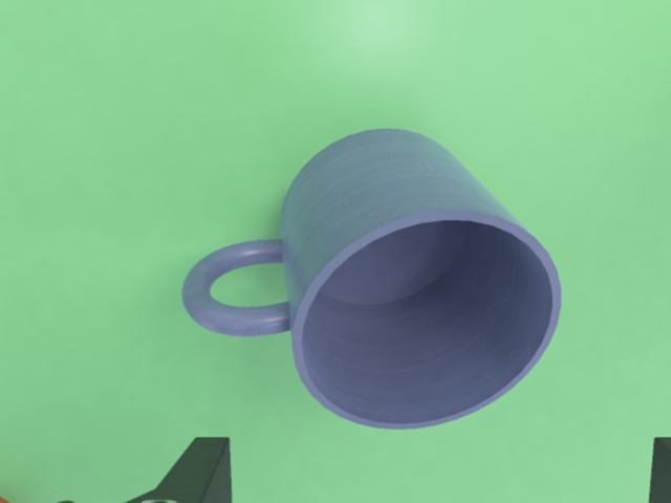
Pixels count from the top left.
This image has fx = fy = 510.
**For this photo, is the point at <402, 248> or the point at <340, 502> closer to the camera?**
point at <402, 248>

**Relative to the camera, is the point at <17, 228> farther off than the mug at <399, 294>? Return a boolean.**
false

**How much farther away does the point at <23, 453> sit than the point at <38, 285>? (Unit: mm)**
48

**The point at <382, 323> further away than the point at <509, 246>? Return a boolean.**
true

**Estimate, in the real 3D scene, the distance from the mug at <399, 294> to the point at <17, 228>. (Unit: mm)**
167

